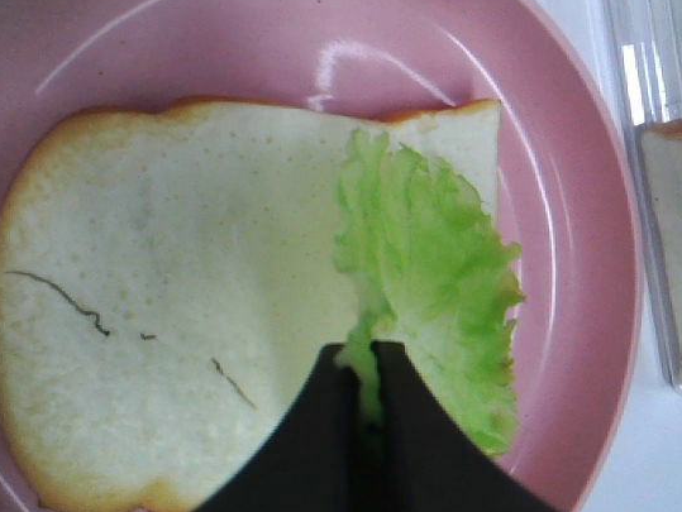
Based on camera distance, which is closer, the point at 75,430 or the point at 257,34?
the point at 75,430

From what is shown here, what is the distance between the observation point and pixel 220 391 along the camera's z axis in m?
0.156

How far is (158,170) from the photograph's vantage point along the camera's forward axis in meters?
0.144

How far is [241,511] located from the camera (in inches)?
2.70

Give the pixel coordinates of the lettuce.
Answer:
(437, 277)

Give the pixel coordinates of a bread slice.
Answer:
(172,315)

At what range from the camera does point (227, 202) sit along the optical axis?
15.1 cm

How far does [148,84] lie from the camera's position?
0.156m

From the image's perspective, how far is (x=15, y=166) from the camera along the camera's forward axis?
14.5cm

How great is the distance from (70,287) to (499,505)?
10.5 cm

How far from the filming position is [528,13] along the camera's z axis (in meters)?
0.171

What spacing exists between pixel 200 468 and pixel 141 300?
4.4cm

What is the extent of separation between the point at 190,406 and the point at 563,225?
131 mm

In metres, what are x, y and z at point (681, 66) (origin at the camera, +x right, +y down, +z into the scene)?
(0.132, -0.073, 0.237)

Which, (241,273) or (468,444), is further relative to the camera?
(241,273)

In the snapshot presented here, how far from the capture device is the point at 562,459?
207mm

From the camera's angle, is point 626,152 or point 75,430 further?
point 626,152

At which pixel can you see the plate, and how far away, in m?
(273, 37), 0.167 m

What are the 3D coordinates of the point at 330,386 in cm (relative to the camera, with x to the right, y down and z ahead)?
(-0.2, 2.0, 9.9)
